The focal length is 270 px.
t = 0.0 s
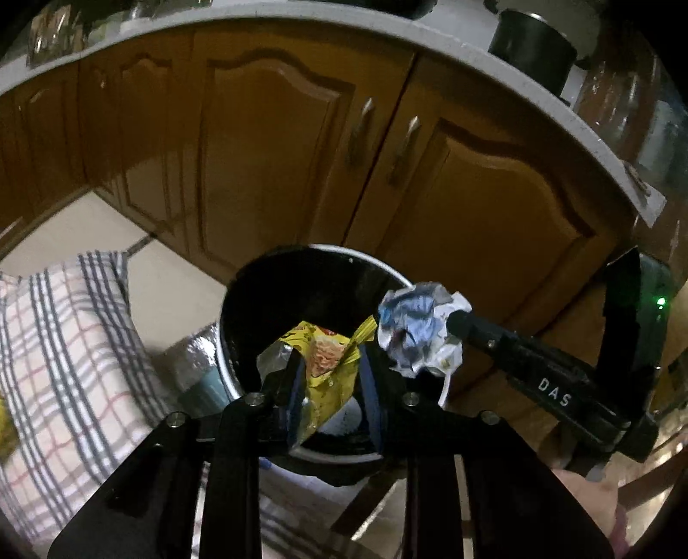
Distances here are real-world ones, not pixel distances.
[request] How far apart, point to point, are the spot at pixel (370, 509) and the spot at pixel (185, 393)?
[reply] approximately 13.2 inches
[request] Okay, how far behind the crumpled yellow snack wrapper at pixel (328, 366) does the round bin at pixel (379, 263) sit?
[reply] approximately 5.9 inches
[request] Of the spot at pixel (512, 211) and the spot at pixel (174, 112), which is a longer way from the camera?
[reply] the spot at pixel (174, 112)
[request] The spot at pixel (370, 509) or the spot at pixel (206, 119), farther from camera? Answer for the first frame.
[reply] the spot at pixel (206, 119)
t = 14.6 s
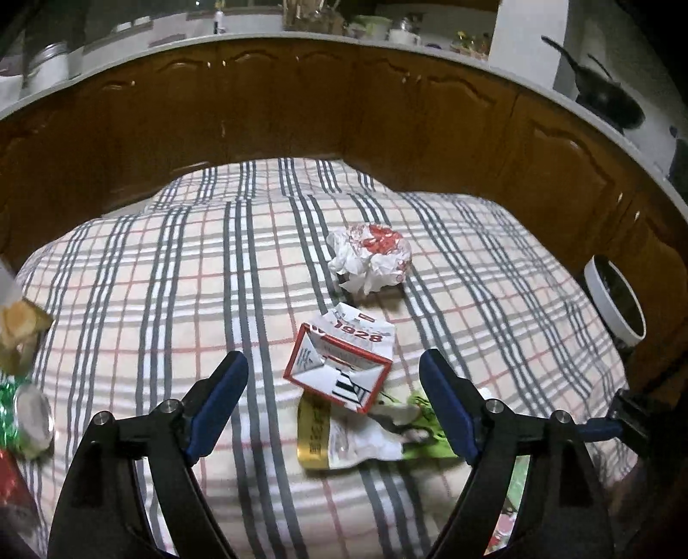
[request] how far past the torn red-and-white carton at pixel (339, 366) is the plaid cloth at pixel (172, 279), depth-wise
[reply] approximately 3.9 inches
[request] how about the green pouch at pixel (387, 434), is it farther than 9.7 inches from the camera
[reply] no
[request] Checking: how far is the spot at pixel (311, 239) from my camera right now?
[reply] approximately 10.6 inches
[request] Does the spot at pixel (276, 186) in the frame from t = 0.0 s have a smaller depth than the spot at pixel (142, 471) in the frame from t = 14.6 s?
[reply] no
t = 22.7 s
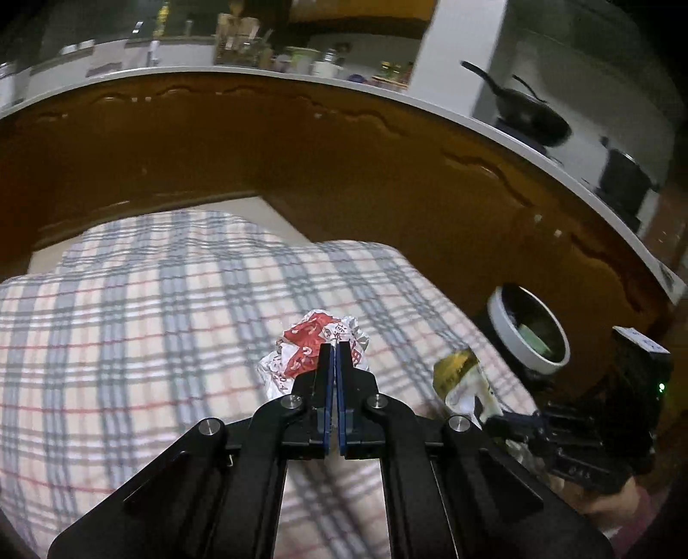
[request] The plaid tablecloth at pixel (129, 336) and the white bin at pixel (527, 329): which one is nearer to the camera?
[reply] the plaid tablecloth
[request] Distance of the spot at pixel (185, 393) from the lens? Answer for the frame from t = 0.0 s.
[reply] approximately 13.4 inches
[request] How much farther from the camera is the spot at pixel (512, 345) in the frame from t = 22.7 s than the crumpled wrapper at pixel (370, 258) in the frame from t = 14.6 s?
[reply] 5.4 inches
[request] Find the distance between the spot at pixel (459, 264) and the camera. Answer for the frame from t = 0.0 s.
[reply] approximately 17.0 inches
